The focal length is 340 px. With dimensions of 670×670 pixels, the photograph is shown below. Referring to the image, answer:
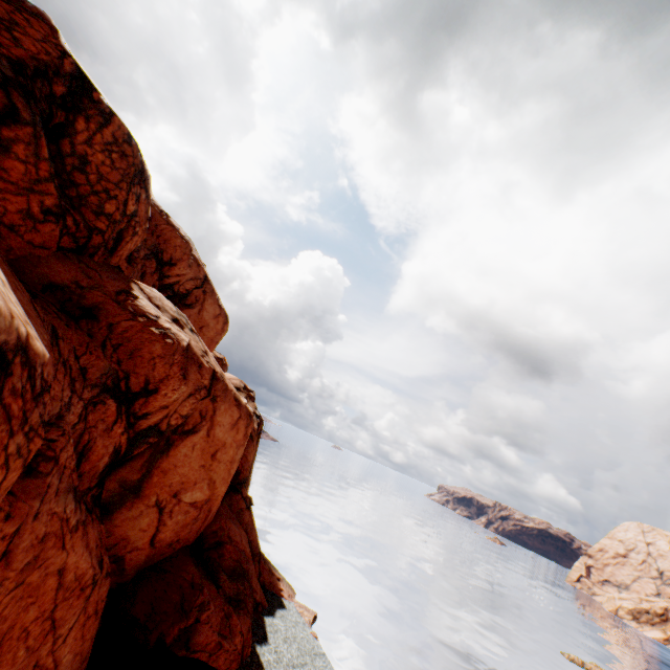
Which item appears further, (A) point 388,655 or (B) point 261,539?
(B) point 261,539

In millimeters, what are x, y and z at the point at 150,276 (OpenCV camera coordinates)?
(-13798, -4339, 25016)

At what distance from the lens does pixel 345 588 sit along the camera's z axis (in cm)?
3644

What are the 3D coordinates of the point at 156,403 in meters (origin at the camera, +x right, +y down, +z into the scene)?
(-7.55, 2.90, 14.16)

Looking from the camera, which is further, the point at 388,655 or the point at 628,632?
the point at 628,632

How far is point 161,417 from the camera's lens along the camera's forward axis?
14484mm

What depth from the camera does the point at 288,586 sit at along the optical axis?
1200 inches

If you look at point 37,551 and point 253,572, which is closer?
point 37,551

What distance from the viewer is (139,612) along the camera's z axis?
50.3 feet

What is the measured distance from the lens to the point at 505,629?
146ft

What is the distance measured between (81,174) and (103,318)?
5.68 metres

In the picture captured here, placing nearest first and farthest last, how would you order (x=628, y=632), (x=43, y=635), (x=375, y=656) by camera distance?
(x=43, y=635) < (x=375, y=656) < (x=628, y=632)

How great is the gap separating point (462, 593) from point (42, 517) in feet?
206

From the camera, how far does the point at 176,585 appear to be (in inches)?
672

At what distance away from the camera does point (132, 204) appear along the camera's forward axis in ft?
50.8

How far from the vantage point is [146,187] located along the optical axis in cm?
1672

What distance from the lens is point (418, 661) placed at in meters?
28.6

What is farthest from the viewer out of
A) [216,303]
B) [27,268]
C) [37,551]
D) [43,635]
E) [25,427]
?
[216,303]

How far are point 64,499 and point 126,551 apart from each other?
9253 mm

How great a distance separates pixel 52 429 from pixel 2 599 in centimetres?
377

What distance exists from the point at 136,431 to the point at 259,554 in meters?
21.0

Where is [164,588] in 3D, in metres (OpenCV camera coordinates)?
(-8.52, 12.72, 16.78)

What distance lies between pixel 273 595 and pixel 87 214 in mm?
29657
